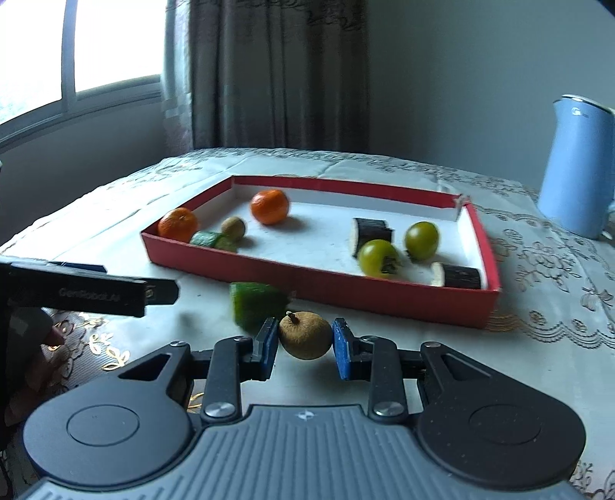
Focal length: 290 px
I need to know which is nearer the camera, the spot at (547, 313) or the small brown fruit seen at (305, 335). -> That would be the small brown fruit seen at (305, 335).
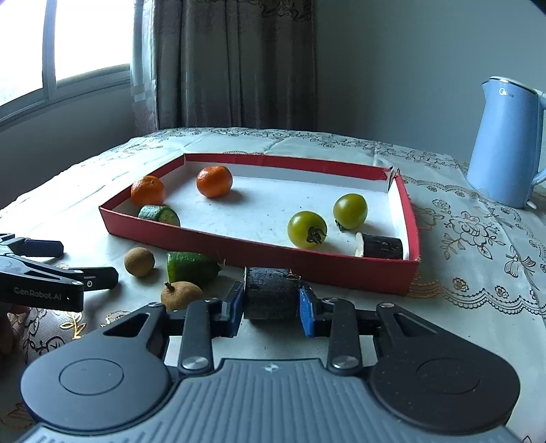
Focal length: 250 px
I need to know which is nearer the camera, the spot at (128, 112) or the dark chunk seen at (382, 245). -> That would be the dark chunk seen at (382, 245).
